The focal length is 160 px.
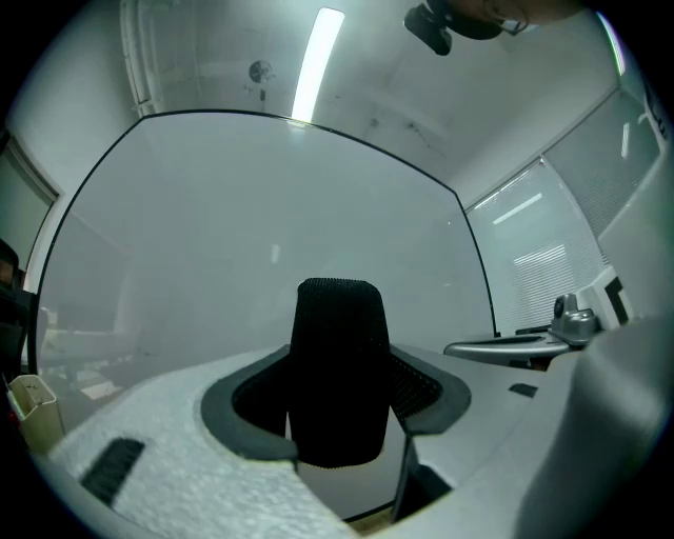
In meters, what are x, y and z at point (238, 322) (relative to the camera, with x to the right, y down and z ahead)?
(-0.114, 0.063, 0.160)

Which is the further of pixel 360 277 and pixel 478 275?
pixel 478 275

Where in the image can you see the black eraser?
[337, 368]

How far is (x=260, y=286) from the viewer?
18.2 centimetres

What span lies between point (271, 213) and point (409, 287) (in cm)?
26.0

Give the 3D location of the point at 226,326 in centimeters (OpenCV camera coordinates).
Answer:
(-12.6, 6.7, 15.3)

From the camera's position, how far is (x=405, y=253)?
0.968 feet

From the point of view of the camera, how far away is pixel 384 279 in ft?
0.83

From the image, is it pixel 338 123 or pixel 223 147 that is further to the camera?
pixel 338 123

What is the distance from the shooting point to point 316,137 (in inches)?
12.89

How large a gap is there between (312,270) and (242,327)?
113 mm

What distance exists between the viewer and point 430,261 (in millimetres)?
317

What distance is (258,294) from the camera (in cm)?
17.9

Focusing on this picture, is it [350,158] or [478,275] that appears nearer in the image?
[350,158]

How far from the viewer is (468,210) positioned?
146.1cm

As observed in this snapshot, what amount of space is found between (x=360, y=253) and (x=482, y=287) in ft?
1.45

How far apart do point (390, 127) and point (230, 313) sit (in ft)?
8.79

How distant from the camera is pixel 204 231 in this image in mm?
175
